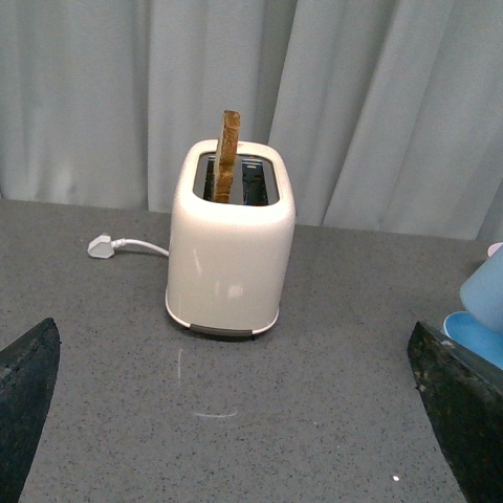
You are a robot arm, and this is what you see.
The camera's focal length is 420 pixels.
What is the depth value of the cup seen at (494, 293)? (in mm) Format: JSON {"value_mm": 389}
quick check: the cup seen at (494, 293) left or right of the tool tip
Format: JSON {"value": "right"}
